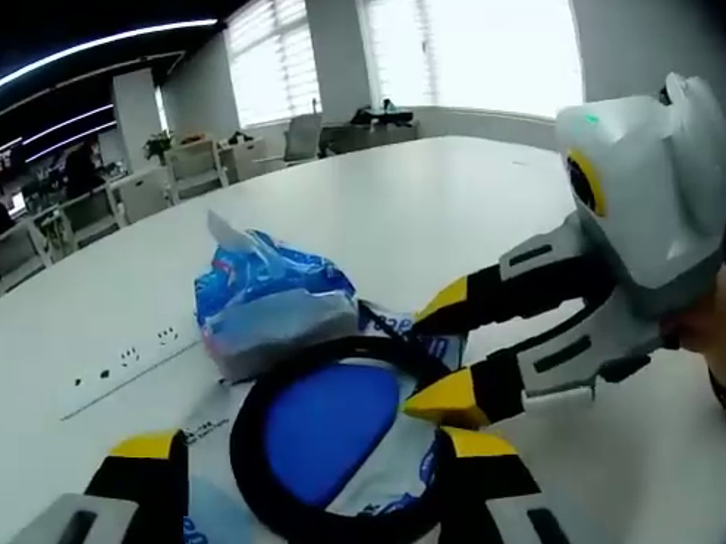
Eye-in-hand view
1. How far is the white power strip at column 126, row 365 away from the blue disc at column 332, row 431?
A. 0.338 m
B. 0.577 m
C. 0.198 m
C.
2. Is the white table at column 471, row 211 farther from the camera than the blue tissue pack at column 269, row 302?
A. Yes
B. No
A.
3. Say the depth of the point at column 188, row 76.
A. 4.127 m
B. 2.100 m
A.
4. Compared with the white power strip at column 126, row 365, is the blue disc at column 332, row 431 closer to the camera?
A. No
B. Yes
B.
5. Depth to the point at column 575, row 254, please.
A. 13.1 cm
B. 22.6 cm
A.
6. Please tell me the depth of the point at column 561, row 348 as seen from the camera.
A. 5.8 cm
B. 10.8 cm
B.
